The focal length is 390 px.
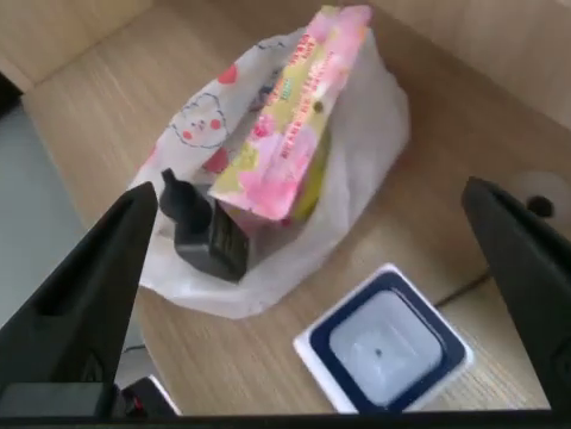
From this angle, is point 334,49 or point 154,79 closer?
point 334,49

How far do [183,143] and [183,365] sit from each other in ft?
0.73

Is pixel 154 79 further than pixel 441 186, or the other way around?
pixel 154 79

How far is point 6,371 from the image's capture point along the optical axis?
0.207ft

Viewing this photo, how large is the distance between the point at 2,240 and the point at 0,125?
54.8 cm

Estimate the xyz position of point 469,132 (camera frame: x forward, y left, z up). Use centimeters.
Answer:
(42.5, -20.1, 8.9)

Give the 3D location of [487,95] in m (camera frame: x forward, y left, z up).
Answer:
(0.433, -0.225, 0.132)

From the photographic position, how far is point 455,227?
0.38 m

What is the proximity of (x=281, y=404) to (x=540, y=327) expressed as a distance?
0.29 meters

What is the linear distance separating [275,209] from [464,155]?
9.84 inches

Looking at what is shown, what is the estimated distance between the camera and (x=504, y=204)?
0.11m

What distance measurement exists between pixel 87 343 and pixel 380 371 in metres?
0.26

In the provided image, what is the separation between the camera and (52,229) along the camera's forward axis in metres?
1.33

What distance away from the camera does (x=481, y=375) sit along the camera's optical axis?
32.3 centimetres

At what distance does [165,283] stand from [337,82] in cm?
21.4

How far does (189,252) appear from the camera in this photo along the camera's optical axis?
0.32m

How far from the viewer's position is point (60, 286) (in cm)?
8.0

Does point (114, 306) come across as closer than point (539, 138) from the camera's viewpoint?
Yes

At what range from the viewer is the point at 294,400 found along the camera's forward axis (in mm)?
337

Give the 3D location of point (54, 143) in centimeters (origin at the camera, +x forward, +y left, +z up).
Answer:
(52.3, 31.8, 9.8)

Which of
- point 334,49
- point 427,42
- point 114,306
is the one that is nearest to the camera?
point 114,306

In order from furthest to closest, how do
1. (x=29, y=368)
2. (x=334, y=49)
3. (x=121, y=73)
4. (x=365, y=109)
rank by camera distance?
(x=121, y=73) → (x=365, y=109) → (x=334, y=49) → (x=29, y=368)

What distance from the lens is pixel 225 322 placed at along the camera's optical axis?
377 mm
